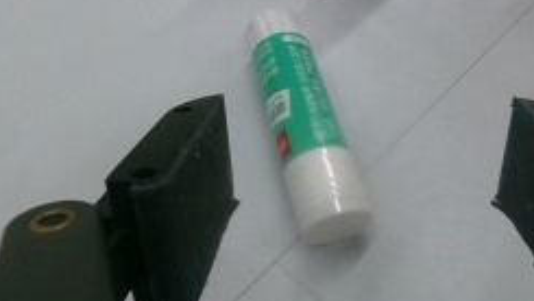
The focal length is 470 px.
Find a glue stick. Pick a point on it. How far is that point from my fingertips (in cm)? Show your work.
Where the fingertips would meet: at (356, 156), depth ~ 10.8 cm
Glue stick: at (323, 184), depth ~ 15.6 cm
Ahead = object depth - fingertip depth = 15.6 - 10.8 = 4.8 cm
Right of the fingertips ~ -0.9 cm
Down from the fingertips ~ 0.7 cm
Distance = sqrt(ahead**2 + right**2 + down**2) = sqrt(4.8**2 + (-0.9)**2 + 0.7**2) = 4.9 cm
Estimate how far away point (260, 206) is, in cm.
17.7
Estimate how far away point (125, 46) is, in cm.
21.1
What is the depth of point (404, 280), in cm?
16.6
